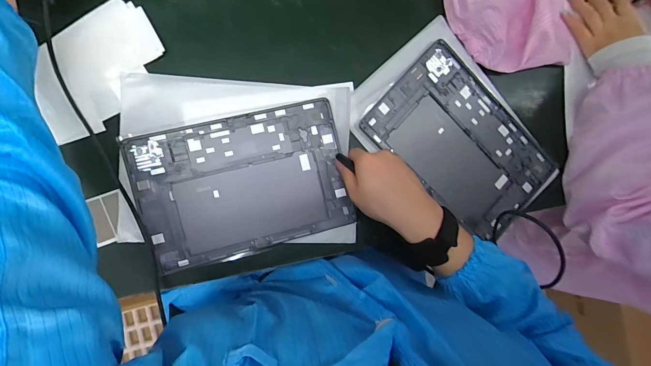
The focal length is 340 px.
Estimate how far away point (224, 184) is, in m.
0.419
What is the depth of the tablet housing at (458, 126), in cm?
46.5
